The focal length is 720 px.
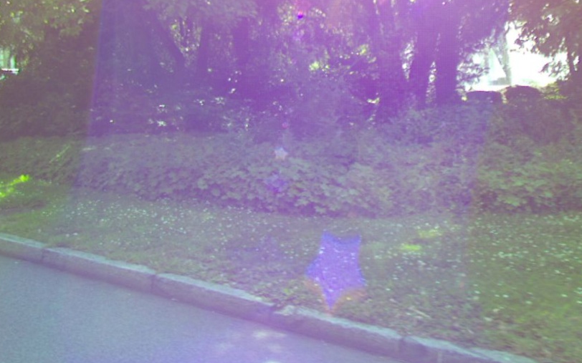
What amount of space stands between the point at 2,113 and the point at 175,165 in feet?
18.4

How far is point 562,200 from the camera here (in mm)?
6677

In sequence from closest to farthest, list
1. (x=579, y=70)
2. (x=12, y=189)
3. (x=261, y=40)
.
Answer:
(x=12, y=189) < (x=579, y=70) < (x=261, y=40)

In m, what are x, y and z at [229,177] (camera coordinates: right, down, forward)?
(-0.65, -0.05, 7.60)

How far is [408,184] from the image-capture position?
7192 mm

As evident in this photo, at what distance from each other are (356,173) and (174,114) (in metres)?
5.64

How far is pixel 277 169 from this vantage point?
7.50m

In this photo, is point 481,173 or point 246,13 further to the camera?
point 246,13

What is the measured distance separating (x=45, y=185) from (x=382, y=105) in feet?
15.2

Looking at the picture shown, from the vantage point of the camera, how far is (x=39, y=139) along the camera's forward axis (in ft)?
37.6

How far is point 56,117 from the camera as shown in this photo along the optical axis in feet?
38.0

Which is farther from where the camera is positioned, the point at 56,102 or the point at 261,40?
the point at 261,40

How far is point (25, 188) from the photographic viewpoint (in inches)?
350

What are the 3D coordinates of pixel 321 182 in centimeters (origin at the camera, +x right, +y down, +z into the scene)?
(30, -1, 718)

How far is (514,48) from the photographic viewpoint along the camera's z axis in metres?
22.0

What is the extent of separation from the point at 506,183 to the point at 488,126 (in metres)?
1.83

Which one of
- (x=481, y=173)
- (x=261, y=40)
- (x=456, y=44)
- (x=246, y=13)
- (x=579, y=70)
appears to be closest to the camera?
(x=481, y=173)

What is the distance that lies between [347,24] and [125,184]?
16.2 meters

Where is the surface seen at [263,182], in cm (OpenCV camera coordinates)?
(-28, 0, 738)

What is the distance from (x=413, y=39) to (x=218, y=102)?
393 cm

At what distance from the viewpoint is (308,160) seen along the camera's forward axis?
8220 mm

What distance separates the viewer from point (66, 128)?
11.7m

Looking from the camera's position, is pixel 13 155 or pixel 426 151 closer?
pixel 426 151
